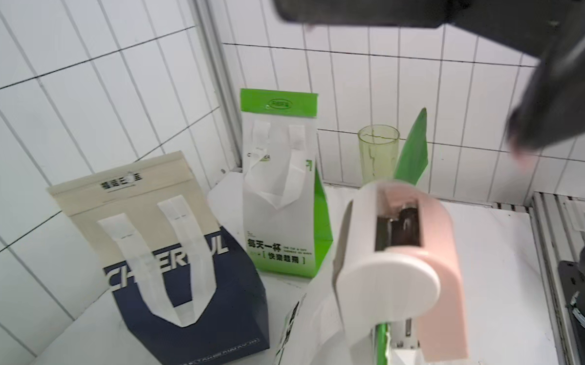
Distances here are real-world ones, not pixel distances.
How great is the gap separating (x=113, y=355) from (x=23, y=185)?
241 millimetres

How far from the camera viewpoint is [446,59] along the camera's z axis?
0.58 m

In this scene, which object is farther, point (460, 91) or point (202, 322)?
point (460, 91)

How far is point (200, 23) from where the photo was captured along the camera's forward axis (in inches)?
29.65

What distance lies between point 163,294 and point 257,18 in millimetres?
536

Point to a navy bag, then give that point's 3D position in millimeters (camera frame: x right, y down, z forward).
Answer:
(193, 285), at (-102, 108, 396)

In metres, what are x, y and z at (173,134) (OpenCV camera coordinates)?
(-0.217, -0.085, 0.731)

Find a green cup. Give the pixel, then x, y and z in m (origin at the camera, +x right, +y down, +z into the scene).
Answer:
(379, 153), at (0.177, -0.053, 0.641)

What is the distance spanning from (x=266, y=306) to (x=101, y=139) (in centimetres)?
36.3

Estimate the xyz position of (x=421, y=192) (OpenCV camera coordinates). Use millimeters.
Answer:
(38, 3, 90)

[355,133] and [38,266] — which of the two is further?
[355,133]

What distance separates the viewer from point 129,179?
0.37m

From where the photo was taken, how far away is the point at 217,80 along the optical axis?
2.658 feet

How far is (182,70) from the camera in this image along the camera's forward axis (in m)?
0.73

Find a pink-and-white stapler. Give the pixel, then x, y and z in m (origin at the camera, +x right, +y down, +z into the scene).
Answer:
(400,264), at (0.025, 0.018, 0.072)

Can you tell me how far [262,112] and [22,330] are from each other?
0.43 m

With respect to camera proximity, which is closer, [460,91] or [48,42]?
[48,42]

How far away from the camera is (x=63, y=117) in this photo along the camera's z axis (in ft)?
1.87

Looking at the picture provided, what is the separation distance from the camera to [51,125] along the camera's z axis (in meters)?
0.56

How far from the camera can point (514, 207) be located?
0.62m
